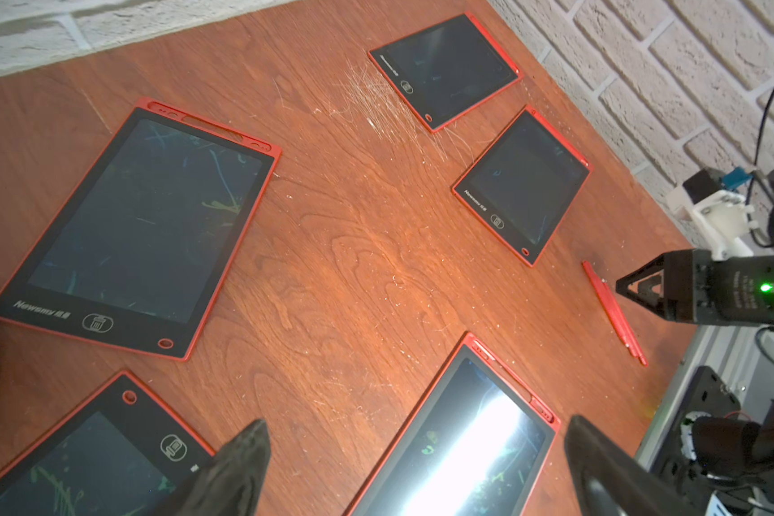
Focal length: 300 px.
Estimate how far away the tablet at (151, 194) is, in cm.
26.8
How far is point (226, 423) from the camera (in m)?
0.26
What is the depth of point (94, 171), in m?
0.28
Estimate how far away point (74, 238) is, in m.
0.26
